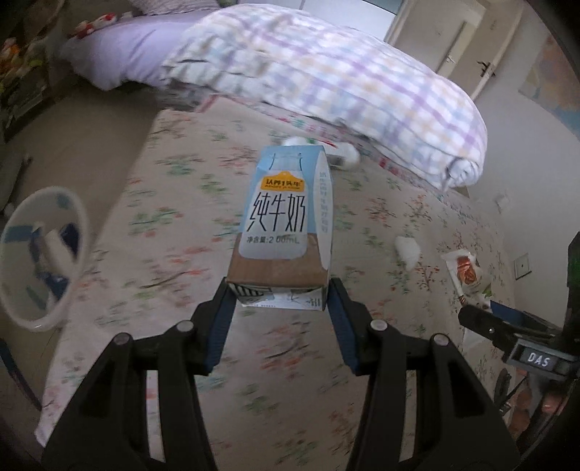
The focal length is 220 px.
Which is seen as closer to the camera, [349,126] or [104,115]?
[349,126]

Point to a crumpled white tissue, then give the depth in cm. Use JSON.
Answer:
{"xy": [408, 250], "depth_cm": 23.9}

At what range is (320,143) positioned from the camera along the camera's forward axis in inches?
10.55

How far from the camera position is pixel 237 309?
17.6cm

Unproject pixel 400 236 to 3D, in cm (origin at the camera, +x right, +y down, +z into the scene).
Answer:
(16.2, 1.1, 27.4)

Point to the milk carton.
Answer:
[283, 217]

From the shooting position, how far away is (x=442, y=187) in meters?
0.334

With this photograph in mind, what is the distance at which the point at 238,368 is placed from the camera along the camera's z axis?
0.490ft

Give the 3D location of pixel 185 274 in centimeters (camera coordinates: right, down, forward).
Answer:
(-8.2, 4.0, 17.8)

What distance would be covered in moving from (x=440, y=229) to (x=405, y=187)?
0.098 metres

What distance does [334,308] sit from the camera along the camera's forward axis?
100 mm

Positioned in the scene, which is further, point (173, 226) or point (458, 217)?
point (458, 217)

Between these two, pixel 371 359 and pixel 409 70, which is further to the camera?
pixel 409 70

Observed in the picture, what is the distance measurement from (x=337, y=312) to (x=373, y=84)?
0.342m

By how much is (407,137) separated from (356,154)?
10.2 centimetres

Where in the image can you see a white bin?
(40,254)

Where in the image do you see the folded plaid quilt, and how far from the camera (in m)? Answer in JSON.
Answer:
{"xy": [326, 73], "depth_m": 0.289}

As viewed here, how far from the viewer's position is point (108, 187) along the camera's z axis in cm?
52.5

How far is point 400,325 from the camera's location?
0.204 m

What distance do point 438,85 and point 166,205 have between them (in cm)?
45.5

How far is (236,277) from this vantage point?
10.0 cm
